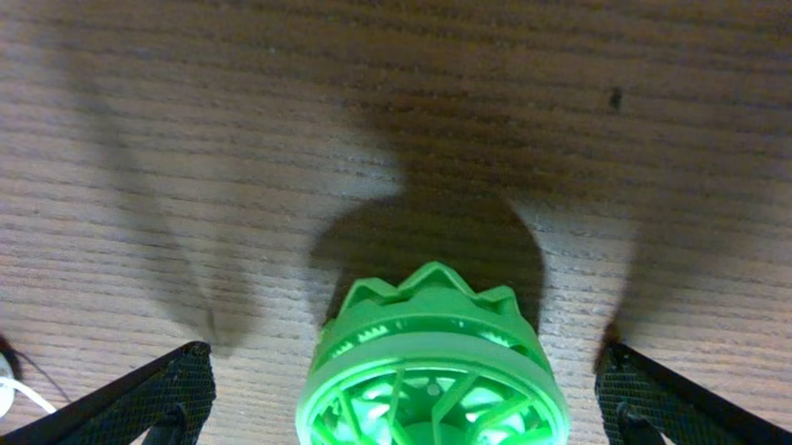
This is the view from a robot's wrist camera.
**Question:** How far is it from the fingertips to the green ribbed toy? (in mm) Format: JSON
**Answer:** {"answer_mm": 31}

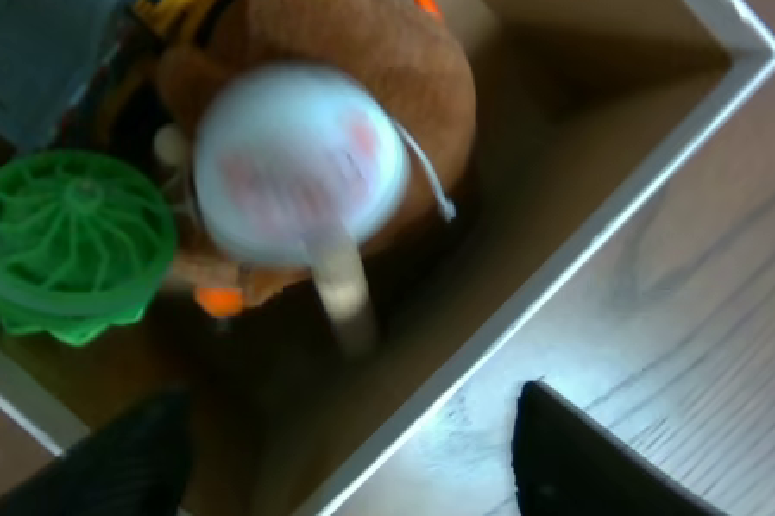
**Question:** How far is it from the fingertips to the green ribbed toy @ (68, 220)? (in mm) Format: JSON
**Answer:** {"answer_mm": 91}

